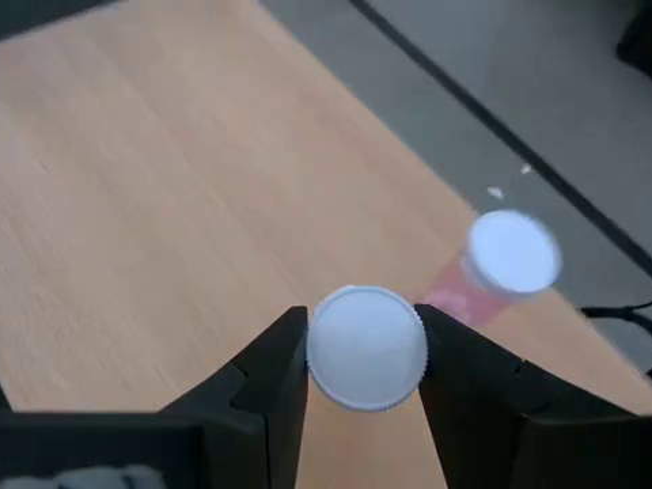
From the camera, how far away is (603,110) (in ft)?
5.826

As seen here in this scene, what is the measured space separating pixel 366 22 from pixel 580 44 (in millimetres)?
966

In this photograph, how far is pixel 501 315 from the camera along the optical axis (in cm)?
18.3

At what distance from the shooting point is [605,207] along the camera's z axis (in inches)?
60.83

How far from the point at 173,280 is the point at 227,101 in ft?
0.319

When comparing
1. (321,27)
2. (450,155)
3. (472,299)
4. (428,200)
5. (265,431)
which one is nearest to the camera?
(265,431)

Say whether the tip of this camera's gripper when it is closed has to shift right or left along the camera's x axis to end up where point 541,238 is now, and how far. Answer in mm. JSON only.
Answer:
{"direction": "right", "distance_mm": 54}

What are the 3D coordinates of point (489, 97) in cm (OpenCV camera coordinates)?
(63.8, -57.6, 172.8)

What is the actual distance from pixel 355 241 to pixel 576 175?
5.517 feet

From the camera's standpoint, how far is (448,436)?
8.2 cm

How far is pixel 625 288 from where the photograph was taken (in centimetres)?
139.7

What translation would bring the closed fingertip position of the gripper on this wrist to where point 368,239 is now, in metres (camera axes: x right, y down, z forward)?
(0.010, -0.021, 0.082)

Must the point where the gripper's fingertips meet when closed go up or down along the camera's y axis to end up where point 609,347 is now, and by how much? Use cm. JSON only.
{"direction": "down", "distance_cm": 2.4}

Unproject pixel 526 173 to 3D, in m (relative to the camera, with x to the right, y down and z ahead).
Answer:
(0.710, -0.253, 1.574)

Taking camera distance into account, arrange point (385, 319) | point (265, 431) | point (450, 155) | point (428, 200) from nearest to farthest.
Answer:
point (265, 431) < point (385, 319) < point (428, 200) < point (450, 155)

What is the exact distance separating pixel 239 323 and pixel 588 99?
205.7 centimetres

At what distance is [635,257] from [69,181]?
67.02 inches

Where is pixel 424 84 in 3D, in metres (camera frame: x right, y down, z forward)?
(0.381, -0.620, 1.715)

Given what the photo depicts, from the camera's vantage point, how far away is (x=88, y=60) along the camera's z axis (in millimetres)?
218

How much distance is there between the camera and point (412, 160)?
214mm

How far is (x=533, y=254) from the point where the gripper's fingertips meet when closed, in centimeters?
5.5

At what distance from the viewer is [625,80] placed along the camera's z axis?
1882mm

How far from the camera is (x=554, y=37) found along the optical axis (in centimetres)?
195.6

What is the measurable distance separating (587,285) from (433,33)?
1.188 metres

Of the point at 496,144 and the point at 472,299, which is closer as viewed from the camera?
the point at 472,299

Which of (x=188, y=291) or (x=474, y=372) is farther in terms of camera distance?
(x=188, y=291)

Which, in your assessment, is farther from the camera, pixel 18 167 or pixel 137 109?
pixel 137 109
